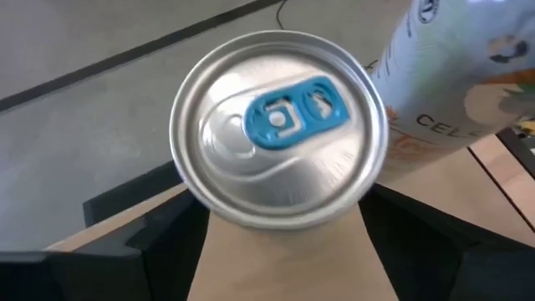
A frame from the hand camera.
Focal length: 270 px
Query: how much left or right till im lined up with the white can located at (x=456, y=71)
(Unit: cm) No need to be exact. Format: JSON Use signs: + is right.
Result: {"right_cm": 5}
